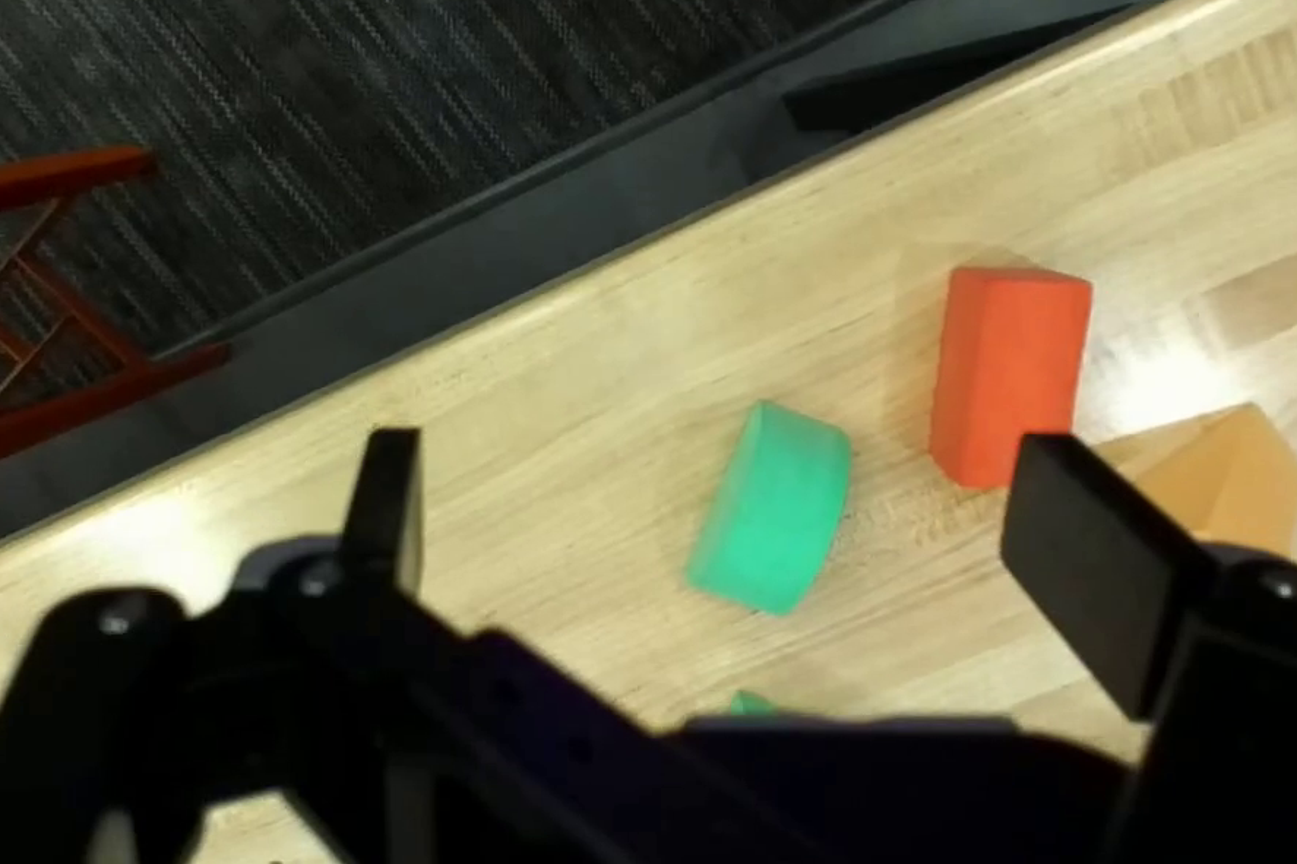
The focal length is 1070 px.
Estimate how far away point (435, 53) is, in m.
1.388
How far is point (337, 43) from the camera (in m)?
1.393
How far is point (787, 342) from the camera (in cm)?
41.8
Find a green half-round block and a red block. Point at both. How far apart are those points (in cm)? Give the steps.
Green half-round block: pixel (764, 544), depth ≈ 39.1 cm
Red block: pixel (1018, 310), depth ≈ 37.1 cm
Gap in the image plane ≈ 11.9 cm
Depth gap = 39.1 - 37.1 = 2.0 cm
Total distance = √(gap in the image plane² + depth gap²) = √(11.9² + 2.0²) = 12.1 cm
